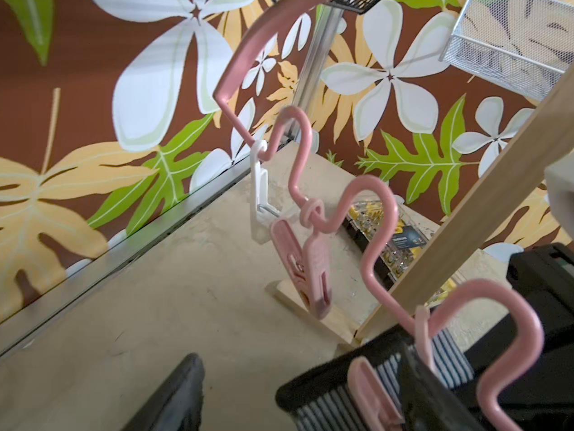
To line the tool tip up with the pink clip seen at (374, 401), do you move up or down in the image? The answer is down.
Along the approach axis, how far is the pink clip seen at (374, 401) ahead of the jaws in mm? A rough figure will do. 6 mm more.
